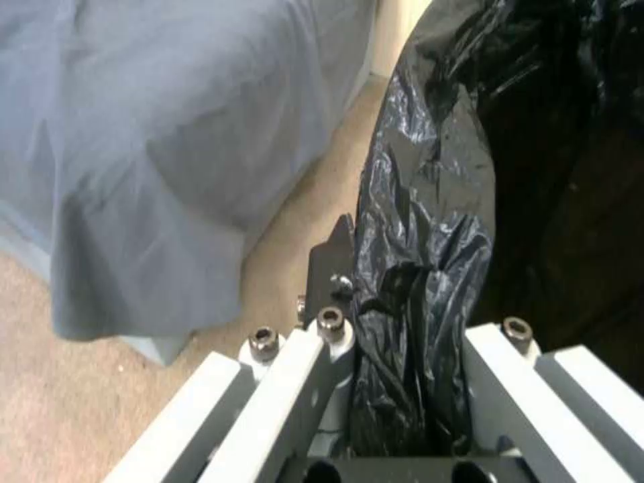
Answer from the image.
[request] Check whether the distance from the camera to point 162,258 is below 13 cm. Reply YES or NO.
[reply] NO
[request] Give me the depth of point 312,144. I need it in centimetres. Just the number.
[reply] 51.4
[request] Depth to point 138,308, please. I need it in centimetres. Just the number.
[reply] 32.0
